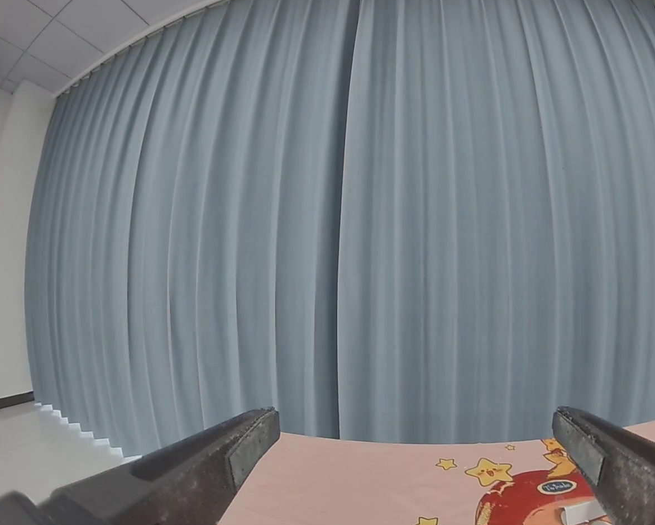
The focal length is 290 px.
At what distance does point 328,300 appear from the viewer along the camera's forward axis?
1.111m

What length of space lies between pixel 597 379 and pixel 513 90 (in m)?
1.239

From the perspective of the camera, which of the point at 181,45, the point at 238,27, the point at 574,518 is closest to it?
the point at 574,518

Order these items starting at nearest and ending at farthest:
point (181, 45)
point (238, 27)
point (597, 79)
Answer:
point (597, 79), point (238, 27), point (181, 45)

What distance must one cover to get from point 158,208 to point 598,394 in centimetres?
216.9

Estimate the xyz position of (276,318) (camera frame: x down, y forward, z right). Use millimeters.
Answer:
(220, 1166, -207)

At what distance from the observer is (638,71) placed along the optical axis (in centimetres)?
70.5

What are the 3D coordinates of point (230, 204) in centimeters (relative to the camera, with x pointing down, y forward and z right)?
(-25.7, 131.6, -44.1)

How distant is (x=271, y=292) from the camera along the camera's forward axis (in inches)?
46.38

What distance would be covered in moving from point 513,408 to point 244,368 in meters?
1.107

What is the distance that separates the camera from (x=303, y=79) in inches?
49.12

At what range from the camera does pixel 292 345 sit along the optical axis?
45.11 inches

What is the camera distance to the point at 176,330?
1391 mm

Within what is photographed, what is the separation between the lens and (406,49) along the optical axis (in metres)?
1.096

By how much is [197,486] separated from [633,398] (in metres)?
1.468

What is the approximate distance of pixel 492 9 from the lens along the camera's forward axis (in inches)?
39.61

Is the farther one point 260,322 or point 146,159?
point 146,159

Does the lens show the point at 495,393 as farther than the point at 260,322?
No

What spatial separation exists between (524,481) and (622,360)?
36.68 inches

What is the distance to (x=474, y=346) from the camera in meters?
0.921

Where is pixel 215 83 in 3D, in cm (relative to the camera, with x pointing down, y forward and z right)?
(-94.4, 144.2, -64.2)

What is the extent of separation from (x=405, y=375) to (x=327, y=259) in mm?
523
